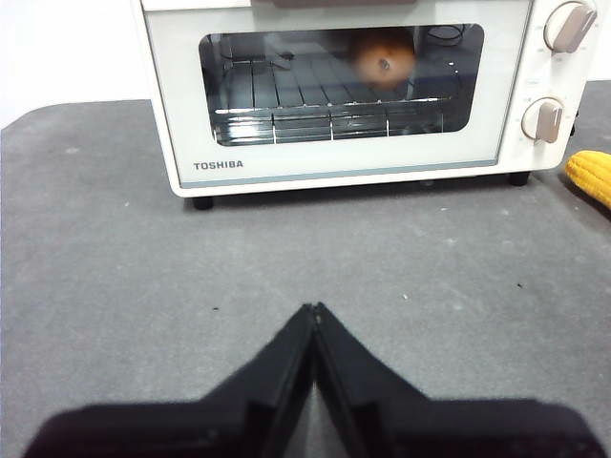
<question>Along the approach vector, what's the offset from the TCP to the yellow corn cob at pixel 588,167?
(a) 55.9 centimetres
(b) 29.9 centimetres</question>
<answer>b</answer>
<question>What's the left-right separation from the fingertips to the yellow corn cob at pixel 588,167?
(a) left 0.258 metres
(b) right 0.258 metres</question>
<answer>b</answer>
